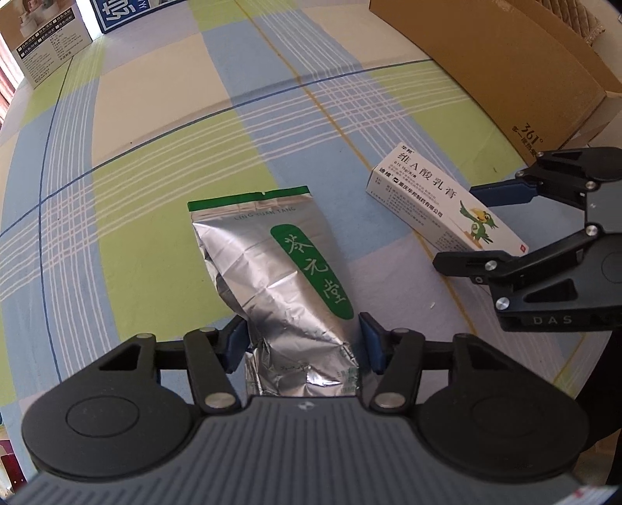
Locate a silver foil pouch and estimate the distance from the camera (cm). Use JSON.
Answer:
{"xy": [280, 264], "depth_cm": 12.8}

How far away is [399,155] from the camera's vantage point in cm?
18.8

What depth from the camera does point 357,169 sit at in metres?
0.214

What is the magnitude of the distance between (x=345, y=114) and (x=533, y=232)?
20.2cm

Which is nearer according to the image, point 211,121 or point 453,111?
point 211,121

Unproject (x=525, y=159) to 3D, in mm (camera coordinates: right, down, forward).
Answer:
(228, -91, 227)

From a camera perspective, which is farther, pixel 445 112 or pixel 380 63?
pixel 380 63

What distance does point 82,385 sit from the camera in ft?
0.172

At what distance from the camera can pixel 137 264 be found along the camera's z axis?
7.09 inches

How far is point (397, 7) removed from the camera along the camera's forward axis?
0.893 feet

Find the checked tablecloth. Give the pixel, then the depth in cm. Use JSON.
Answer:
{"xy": [156, 194], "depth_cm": 20.1}

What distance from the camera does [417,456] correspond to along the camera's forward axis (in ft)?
0.139

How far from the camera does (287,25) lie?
0.293m

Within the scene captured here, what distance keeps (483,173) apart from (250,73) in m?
0.244

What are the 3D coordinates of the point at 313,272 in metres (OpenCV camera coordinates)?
(0.004, 0.012, 0.132)

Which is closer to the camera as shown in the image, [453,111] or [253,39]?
[453,111]

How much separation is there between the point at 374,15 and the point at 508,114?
9.88 inches

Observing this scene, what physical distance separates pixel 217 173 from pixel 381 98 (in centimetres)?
16.9

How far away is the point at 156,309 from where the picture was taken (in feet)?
0.556
